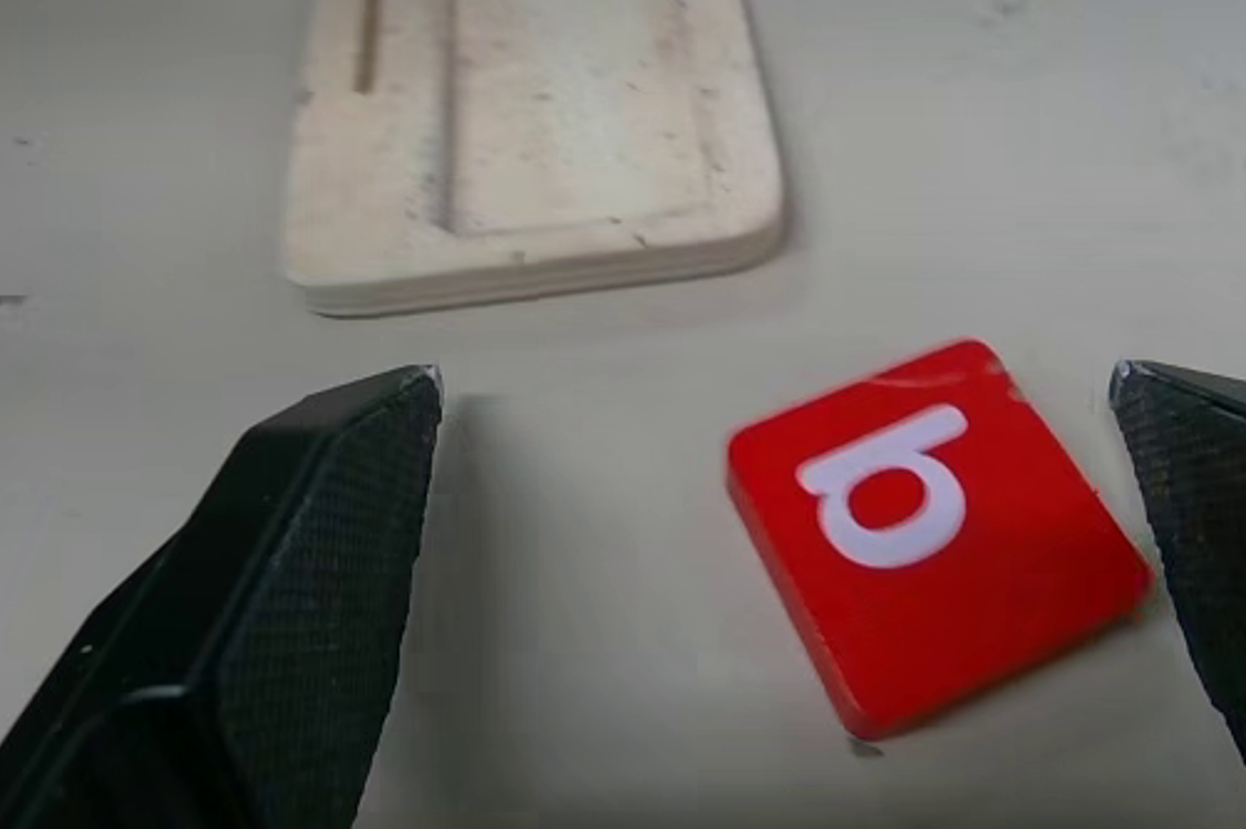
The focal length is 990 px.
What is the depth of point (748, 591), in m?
0.099
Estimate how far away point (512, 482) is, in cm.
10.6
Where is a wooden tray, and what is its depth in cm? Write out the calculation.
Pixel: (624, 125)
Edges: (313, 8), (745, 8)
Size in pixels = 745 - 313 = 432 px
Physical size ≈ 6.1 cm
Distance from the camera = focal length * physical size / size in pixels = 990 * 6.1 / 432 = 14.0 cm
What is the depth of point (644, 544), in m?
0.102
